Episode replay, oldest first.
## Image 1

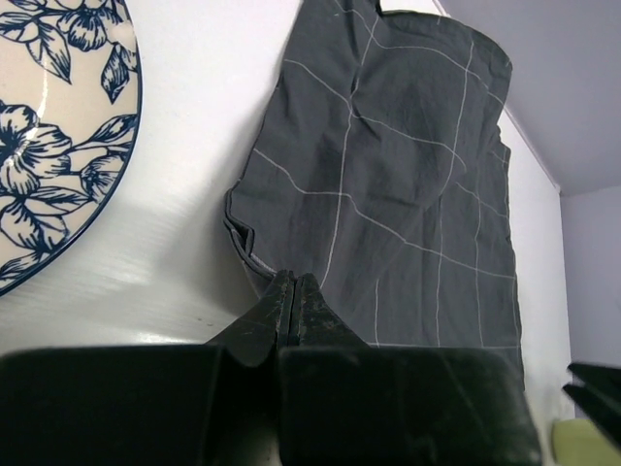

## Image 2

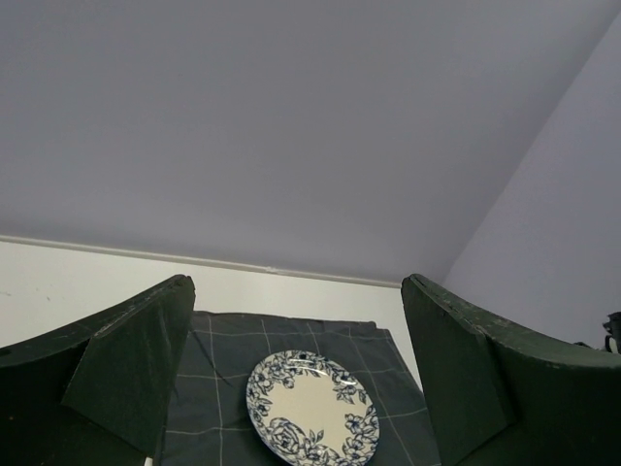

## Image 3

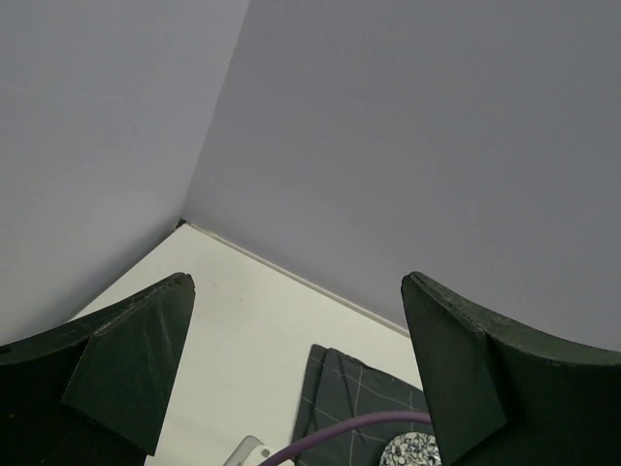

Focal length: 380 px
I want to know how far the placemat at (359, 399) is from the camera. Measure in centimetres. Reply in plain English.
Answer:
It's roughly 60.2 cm from the lens.
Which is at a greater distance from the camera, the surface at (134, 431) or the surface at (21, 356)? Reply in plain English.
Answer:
Probably the surface at (134, 431).
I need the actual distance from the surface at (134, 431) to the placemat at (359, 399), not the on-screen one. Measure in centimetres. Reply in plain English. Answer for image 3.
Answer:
Roughly 55.5 cm.
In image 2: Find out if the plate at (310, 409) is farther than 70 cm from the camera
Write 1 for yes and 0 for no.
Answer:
0
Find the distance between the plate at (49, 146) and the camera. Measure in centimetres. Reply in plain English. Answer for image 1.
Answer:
15.3 cm.
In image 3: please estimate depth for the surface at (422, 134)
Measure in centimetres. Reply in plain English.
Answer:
Approximately 66.4 cm.
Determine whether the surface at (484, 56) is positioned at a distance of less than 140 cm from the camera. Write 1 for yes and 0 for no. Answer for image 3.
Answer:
1
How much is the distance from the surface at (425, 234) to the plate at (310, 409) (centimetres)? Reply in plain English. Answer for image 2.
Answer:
It comes to 59.2 cm.
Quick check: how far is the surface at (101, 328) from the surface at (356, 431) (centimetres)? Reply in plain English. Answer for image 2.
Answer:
57.0 cm or so.
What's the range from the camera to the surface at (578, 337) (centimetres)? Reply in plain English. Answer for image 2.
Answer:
The depth is 80.0 cm.
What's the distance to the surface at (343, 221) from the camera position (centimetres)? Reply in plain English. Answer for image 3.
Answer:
76.5 cm, roughly.
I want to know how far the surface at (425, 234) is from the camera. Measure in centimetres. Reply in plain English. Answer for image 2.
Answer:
101.0 cm, roughly.
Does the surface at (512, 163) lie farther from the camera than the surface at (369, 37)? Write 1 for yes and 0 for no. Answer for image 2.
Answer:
1
